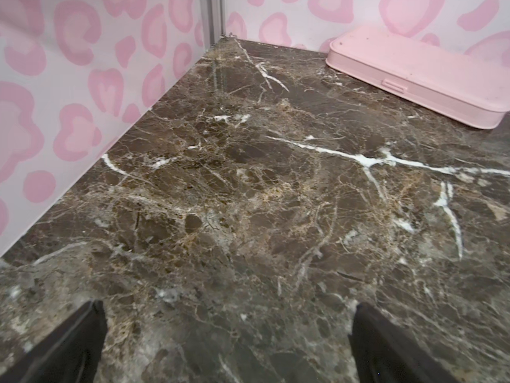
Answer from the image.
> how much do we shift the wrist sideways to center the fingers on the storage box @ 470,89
25.8 centimetres right.
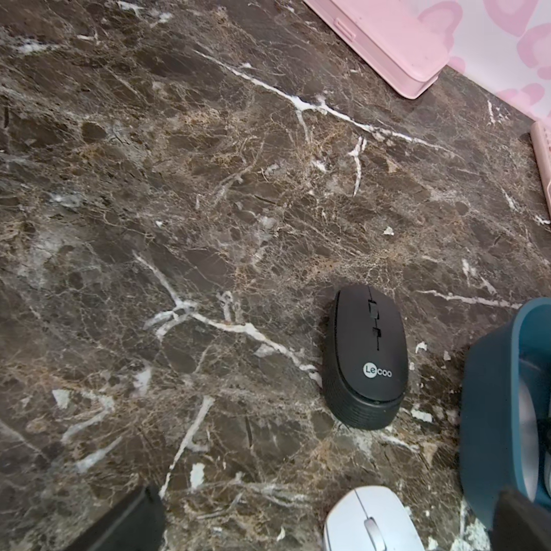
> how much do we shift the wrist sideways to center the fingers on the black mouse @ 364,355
2.6 centimetres right.
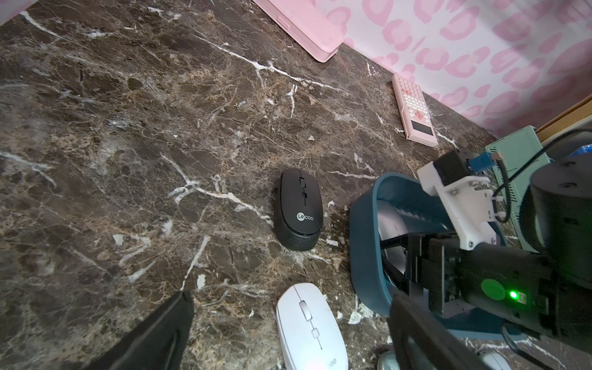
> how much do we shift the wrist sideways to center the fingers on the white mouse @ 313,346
2.2 centimetres right.
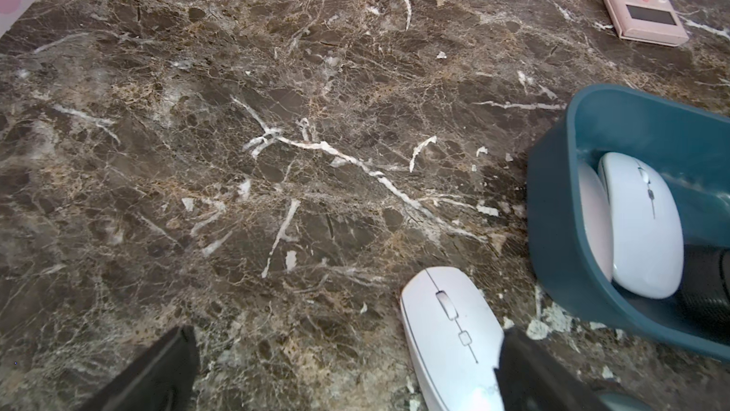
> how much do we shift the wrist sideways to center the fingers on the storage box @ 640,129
24.3 centimetres right.
